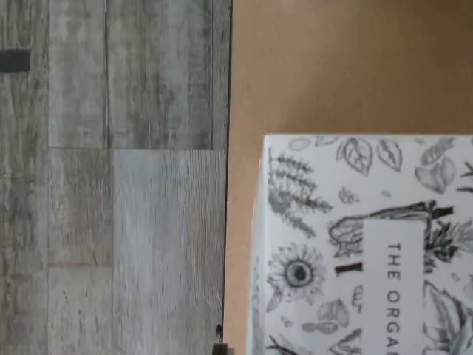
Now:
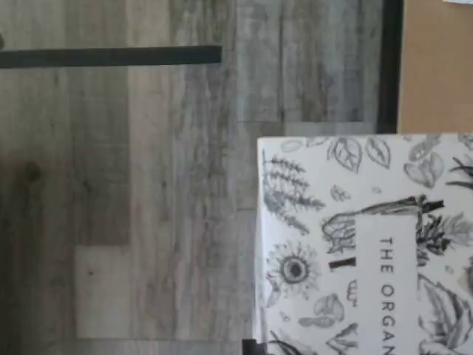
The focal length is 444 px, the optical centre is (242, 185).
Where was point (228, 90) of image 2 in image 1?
[37, 106]
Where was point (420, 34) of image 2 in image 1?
[252, 29]
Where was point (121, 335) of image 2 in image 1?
out of view
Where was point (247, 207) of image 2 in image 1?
[62, 261]
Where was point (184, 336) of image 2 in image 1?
out of view
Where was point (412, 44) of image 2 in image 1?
[241, 42]
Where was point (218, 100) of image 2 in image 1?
[24, 119]
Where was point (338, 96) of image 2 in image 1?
[181, 116]
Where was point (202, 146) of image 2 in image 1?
[2, 179]
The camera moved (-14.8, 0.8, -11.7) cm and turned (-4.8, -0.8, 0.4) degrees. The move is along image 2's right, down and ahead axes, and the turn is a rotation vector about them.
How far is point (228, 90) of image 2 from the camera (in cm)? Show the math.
Same point in image 1: (37, 106)
Lens distortion: small
Without the rotation = (37, 106) rotated by (4.8, 0.8, -0.4) degrees = (40, 69)
Parallax in x = 40 - 228 = -188 px
Pixels from centre = 40 - 242 = -202 px
Depth = (focal length × move right - pixels from centre × move ahead) / parallax = (444 × (-14.8) - (-202) × (-11.7)) / (-188) = (-6571.2 - 2363.4) / (-188) = -8934.6 / (-188) = 47.5 cm
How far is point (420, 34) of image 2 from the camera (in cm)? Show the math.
Same point in image 1: (252, 29)
Lens distortion: small
Without the rotation = (252, 29) rotated by (4.8, 0.8, -0.4) degrees = (257, -14)
Parallax in x = 257 - 420 = -163 px
Pixels from centre = 257 - 242 = 15 px
Depth = (focal length × move right - pixels from centre × move ahead) / parallax = (444 × (-14.8) - 15 × (-11.7)) / (-163) = (-6571.2 - (-175.5)) / (-163) = -6395.7 / (-163) = 39.2 cm
